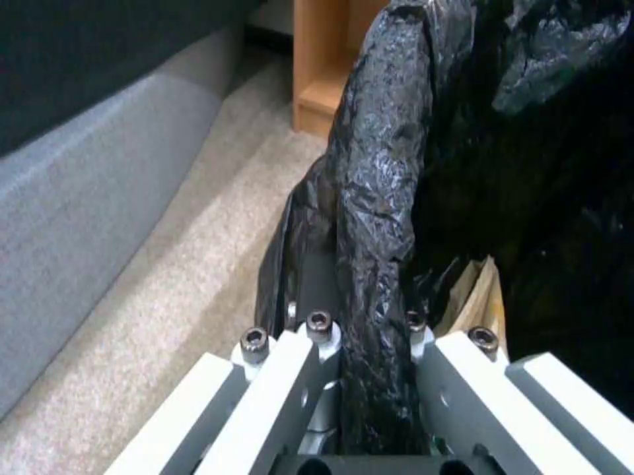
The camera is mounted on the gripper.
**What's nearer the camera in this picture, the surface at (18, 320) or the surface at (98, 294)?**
the surface at (18, 320)

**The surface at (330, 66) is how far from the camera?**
80.6 cm

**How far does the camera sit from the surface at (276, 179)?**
64.5 cm

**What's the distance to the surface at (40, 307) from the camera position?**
37.2 cm

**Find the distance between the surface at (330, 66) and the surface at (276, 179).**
30.6 cm

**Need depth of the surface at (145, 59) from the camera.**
45.2 cm

